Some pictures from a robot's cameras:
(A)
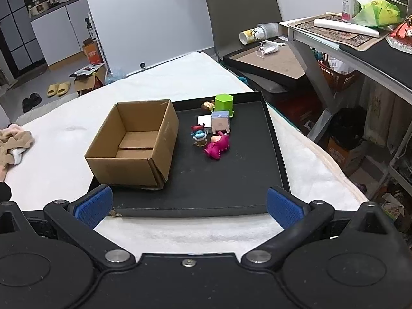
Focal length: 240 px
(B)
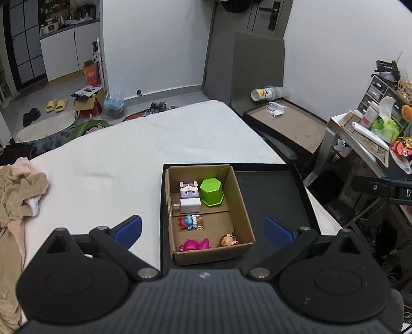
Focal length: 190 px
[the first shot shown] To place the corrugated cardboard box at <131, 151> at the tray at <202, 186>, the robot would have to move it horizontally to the right in the image.
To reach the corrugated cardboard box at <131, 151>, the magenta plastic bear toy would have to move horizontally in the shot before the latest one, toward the left.
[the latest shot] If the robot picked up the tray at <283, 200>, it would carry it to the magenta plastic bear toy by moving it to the left in the frame.
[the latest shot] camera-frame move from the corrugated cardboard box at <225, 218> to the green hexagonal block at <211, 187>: 35 millimetres to the left, 77 millimetres up and 9 millimetres back
